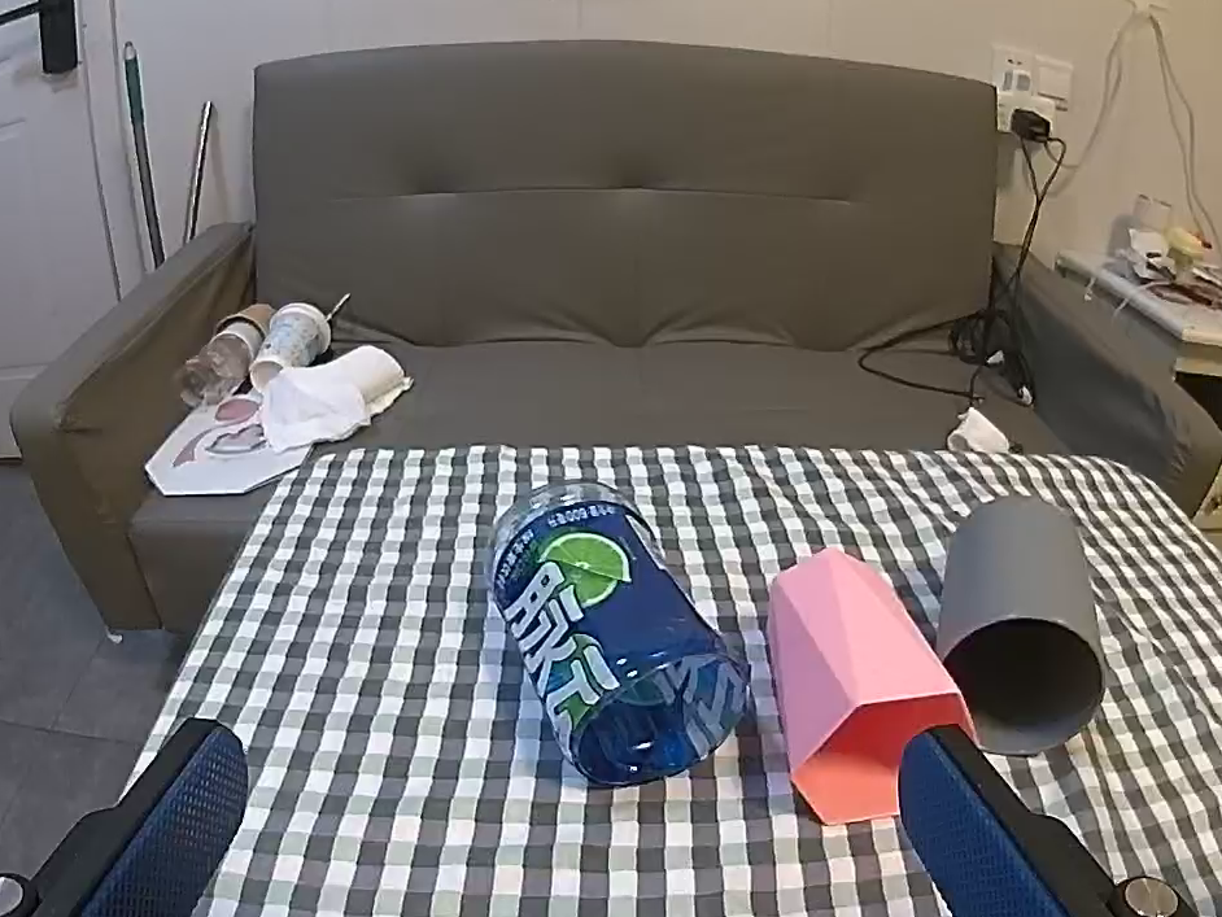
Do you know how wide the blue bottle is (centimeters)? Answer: about 6.1 cm
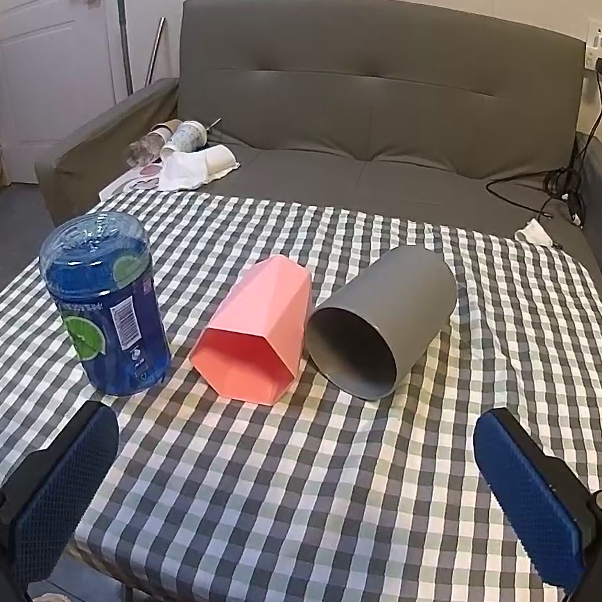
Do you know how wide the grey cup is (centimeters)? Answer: about 6.5 cm
